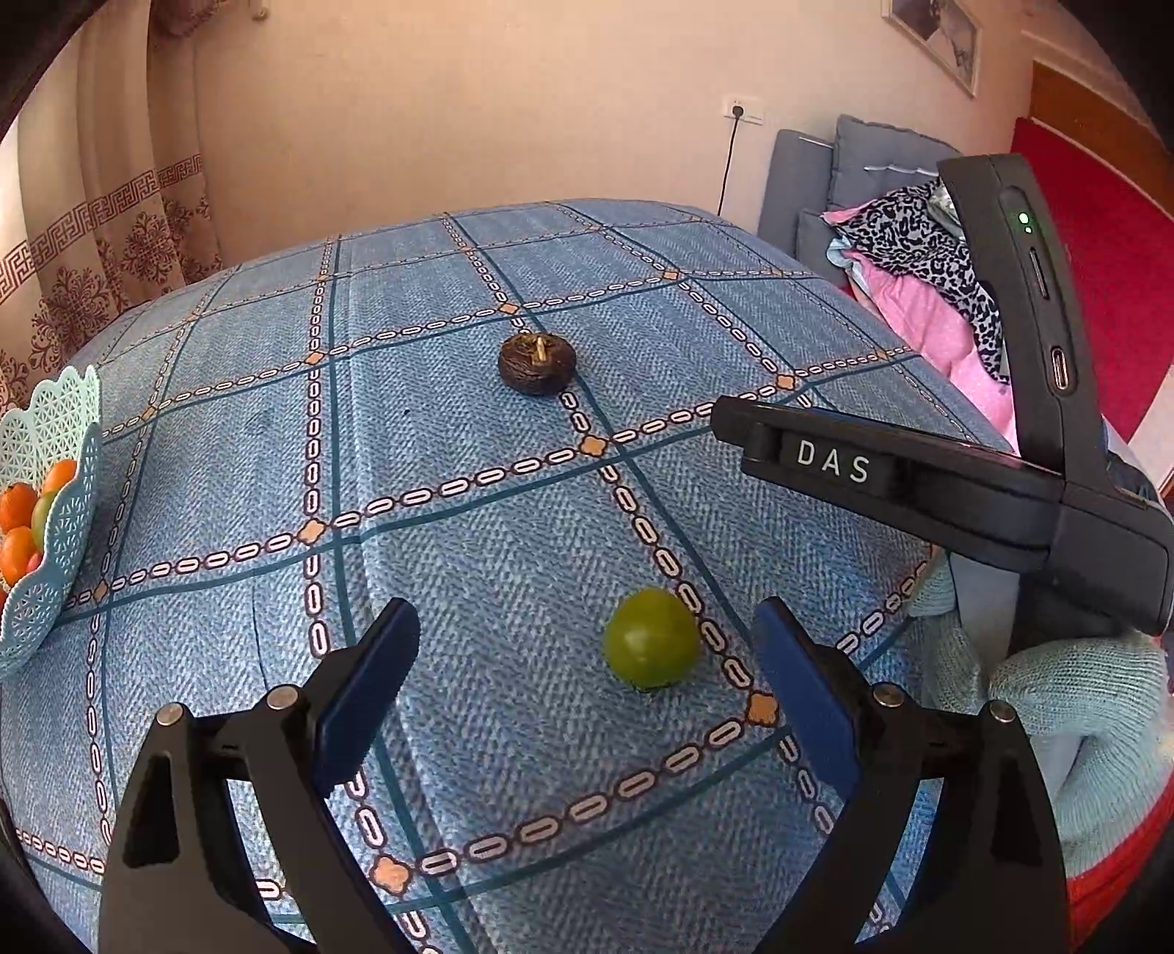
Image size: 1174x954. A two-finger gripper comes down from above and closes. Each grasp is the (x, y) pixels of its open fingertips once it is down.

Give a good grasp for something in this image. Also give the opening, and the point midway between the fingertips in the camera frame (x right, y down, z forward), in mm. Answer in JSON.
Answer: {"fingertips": [[581, 608], [715, 689]], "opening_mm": 51, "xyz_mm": [21, 54, 135]}

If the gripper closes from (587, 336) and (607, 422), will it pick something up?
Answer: No

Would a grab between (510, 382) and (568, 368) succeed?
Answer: No

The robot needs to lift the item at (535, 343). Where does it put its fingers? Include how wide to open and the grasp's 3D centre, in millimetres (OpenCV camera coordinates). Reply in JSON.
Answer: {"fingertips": [[489, 386], [587, 365]], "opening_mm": 53, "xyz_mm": [-21, -53, 223]}

